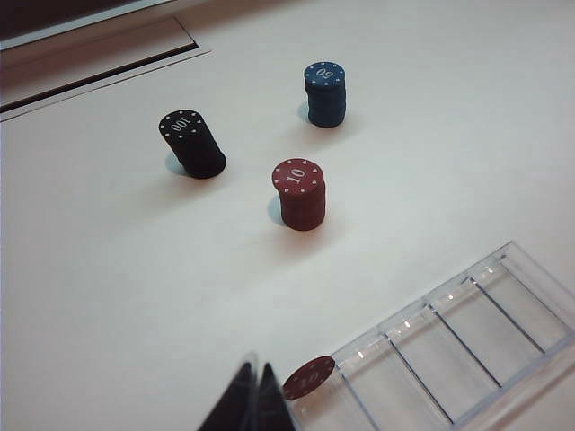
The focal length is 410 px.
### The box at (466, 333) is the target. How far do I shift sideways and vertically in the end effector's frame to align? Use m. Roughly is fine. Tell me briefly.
You'd move 0.13 meters right and 0.13 meters down.

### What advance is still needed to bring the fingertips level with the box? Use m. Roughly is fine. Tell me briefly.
The box: 0.15 meters.

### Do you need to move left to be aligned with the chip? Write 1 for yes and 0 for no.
0

